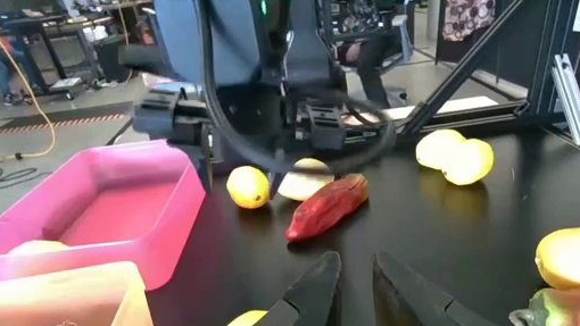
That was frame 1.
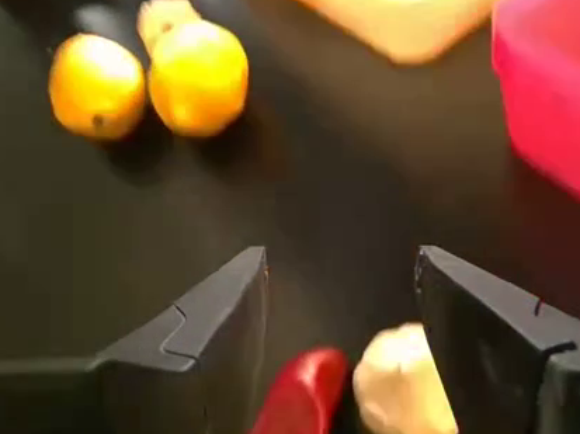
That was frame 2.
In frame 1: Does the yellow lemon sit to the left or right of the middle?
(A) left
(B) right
B
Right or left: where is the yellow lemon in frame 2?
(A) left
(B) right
A
